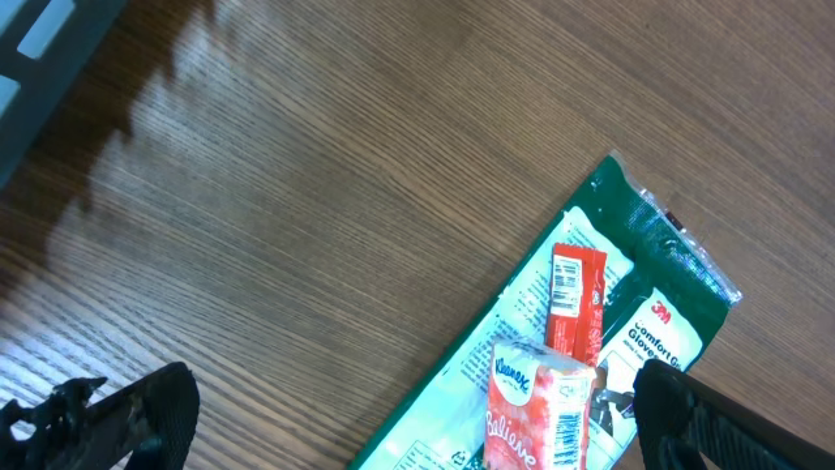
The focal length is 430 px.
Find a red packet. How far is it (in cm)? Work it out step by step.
Pixel: (578, 285)
Endpoints: (551, 303), (602, 307)
Apparent size = √((602 − 551)² + (307 − 303)²) = 51 px
Actual size ≈ 2.8 cm
Distance = focal length × actual size / apparent size = 430 × 2.8 / 51 = 23.6 cm
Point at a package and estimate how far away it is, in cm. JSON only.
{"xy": [540, 380], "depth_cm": 18.9}
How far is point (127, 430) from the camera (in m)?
0.070
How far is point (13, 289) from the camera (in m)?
0.196
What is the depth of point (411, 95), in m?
0.233
